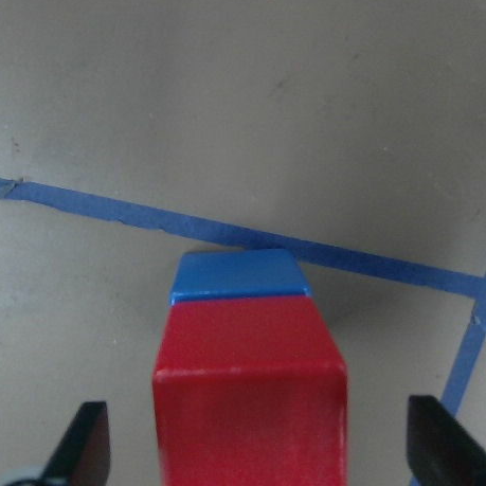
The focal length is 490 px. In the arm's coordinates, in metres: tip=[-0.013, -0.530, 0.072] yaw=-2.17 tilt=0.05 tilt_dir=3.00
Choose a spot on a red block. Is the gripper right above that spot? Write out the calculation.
Red block: at (250, 379)
Going straight down, the gripper lands at: (254, 409)
Gap right in the picture ≈ -0.004 m
Gap up in the picture ≈ 0.025 m
Picture right, in the arm's axes = (cos(yaw), sin(yaw)) = (cos(-2.17), sin(-2.17)) = (-0.564, -0.826)
Picture up, in the arm's axes = (-sin(yaw), cos(yaw)) = (0.826, -0.564)
Move = gap right · picture right + gap up · picture up = -0.004 · (-0.564, -0.826) + 0.025 · (0.826, -0.564) = (0.023, -0.011) m
Goal = tip + move = (-0.013, -0.530) + (0.023, -0.011) = (0.010, -0.541) m
Distance to move = √(0.023² + (-0.011)²) = 0.025 m
Lined up (within 0.02 m)? 0.025 ≥ 0.02, so no
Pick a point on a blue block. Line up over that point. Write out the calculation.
Blue block: at (256, 273)
Going straight down, the gripper lands at: (254, 409)
Gap right in the picture ≈ 0.004 m
Gap up in the picture ≈ 0.038 m
Picture right, in the arm's axes = (cos(yaw), sin(yaw)) = (cos(-2.17), sin(-2.17)) = (-0.564, -0.826)
Picture up, in the arm's axes = (-sin(yaw), cos(yaw)) = (0.826, -0.564)
Move = gap right · picture right + gap up · picture up = 0.004 · (-0.564, -0.826) + 0.038 · (0.826, -0.564) = (0.029, -0.025) m
Goal = tip + move = (-0.013, -0.530) + (0.029, -0.025) = (0.016, -0.555) m
Distance to move = √(0.029² + (-0.025)²) = 0.038 m
Lined up already (within 0.02 m)? 0.038 ≥ 0.02, so no
